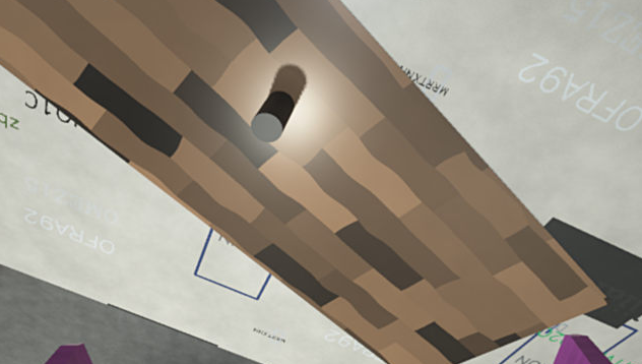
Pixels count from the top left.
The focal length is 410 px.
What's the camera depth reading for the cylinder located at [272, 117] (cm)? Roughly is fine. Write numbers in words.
twenty-seven centimetres
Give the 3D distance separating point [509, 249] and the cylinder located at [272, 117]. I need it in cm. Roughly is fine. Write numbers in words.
twenty-four centimetres
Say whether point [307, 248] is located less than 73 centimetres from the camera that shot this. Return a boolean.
true
